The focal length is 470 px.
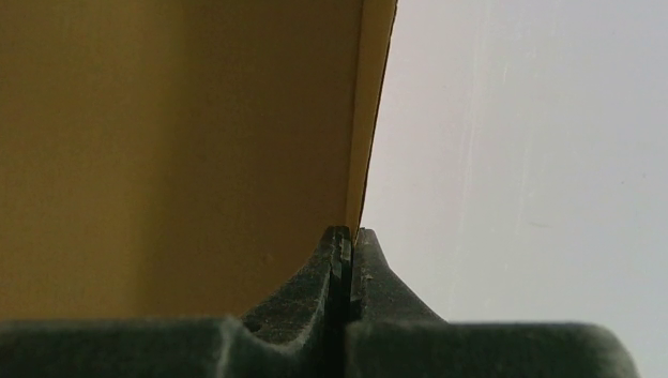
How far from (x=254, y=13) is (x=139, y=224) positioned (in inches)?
4.10

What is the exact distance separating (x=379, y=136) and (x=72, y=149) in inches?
16.20

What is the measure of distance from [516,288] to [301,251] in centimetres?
42.8

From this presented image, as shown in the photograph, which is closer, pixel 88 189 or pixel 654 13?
pixel 88 189

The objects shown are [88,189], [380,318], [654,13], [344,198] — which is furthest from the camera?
[654,13]

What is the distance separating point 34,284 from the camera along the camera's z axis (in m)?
0.221

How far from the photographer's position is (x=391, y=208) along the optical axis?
58.4 cm

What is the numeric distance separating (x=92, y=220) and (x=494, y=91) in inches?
17.91

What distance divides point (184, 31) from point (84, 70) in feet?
0.156

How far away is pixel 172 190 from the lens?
0.681 feet

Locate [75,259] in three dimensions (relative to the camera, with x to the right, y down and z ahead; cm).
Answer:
(-11.5, 3.2, 21.7)

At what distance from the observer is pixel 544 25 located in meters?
0.511

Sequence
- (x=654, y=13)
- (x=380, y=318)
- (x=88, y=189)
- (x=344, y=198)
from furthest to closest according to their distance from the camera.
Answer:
(x=654, y=13), (x=88, y=189), (x=344, y=198), (x=380, y=318)

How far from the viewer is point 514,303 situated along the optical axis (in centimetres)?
54.7

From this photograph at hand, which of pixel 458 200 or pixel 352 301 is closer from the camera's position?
pixel 352 301

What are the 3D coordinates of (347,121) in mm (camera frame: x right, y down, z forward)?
(6, -28, 193)

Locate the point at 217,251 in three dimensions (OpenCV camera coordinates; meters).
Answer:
(-0.049, 0.027, 0.205)

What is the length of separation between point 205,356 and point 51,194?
21.6 centimetres

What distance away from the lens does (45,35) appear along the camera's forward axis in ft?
0.682

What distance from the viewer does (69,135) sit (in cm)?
21.2

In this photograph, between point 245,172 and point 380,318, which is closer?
point 380,318

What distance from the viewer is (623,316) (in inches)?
20.03

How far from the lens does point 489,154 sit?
1.777ft
